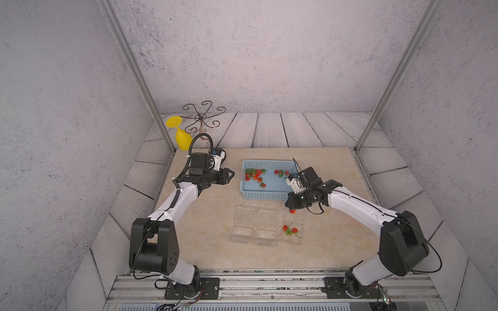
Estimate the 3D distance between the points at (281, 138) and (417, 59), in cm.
70.3
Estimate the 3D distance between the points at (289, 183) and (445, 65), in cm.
69.3
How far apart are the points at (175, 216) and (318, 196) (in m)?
0.425
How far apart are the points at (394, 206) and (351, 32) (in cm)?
81.3
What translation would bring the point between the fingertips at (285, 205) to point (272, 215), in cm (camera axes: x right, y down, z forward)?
-4.7, 6.6, 7.6
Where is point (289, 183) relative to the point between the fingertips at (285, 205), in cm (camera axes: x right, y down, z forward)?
1.3, -10.3, -4.2
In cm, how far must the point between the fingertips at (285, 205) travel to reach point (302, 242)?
17.4
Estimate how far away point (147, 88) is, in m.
0.952
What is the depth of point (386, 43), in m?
0.825
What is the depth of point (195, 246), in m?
0.854
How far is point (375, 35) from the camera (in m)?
0.802
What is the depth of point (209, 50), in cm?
84.1
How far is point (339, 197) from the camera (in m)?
0.578
